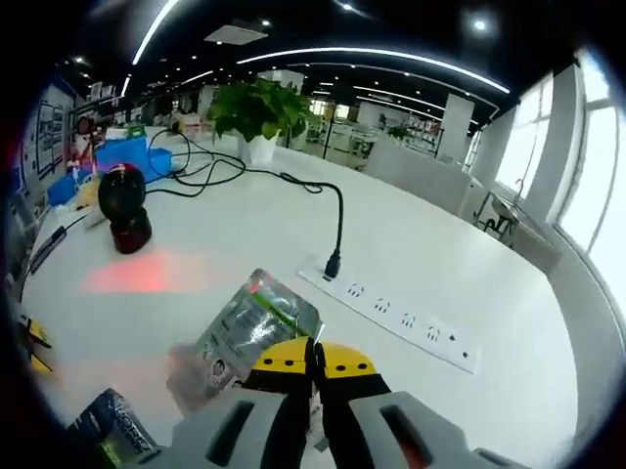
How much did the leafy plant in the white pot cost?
Can't tell from a photo.

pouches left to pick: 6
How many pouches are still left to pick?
6 pouches left

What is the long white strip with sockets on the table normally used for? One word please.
Power

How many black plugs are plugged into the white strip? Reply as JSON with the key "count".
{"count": 1}

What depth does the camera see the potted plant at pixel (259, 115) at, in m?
0.506

